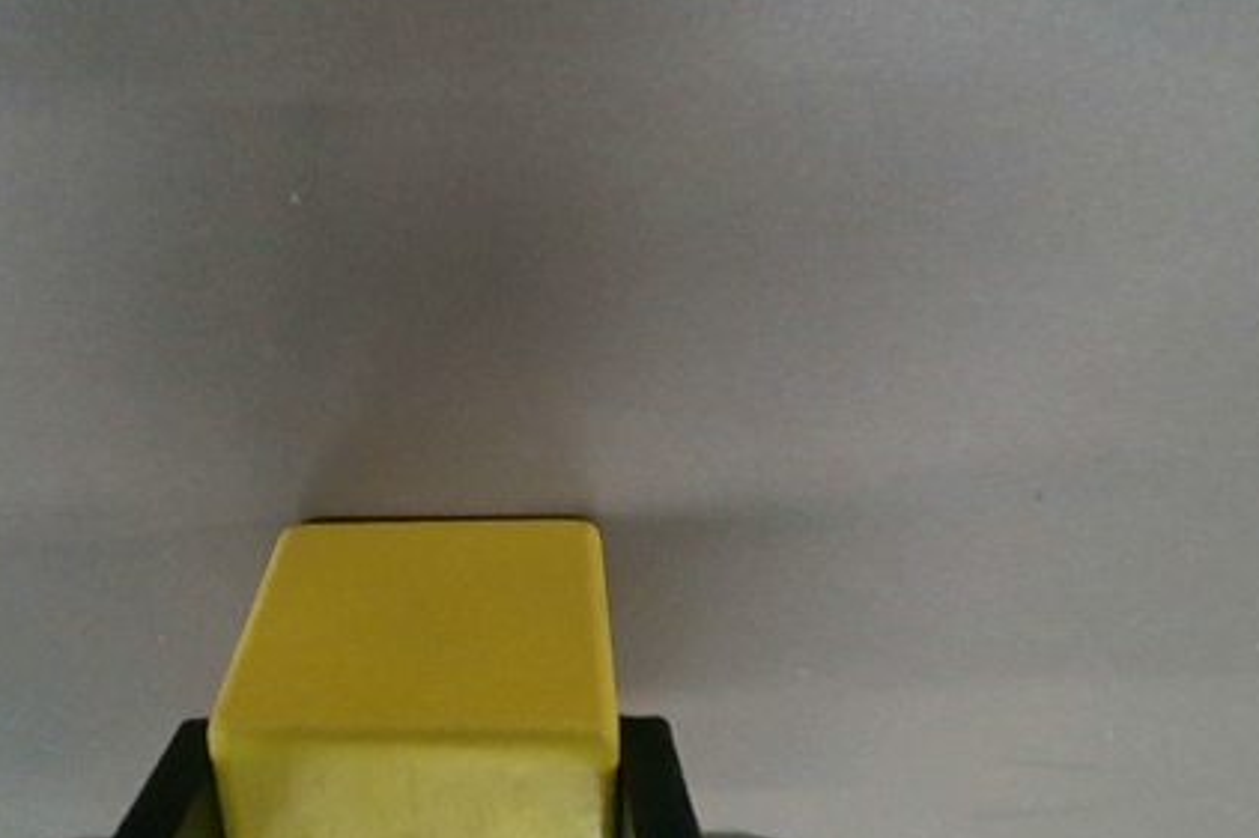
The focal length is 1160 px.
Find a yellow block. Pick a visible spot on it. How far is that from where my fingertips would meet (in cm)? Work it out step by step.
Where the fingertips would meet: pixel (423, 773), depth ≈ 16.4 cm
Yellow block: pixel (416, 714), depth ≈ 13.8 cm
Ahead = object depth − fingertip depth = 13.8 − 16.4 = -2.6 cm
Right of the fingertips ≈ 0.1 cm
Down from the fingertips ≈ -1.7 cm
Straight-line distance = √(ahead² + right² + down²) = √((-2.6)² + 0.1² + (-1.7)²) = 3.1 cm
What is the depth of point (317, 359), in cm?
16.9
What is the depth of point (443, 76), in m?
0.152
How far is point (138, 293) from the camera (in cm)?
16.6
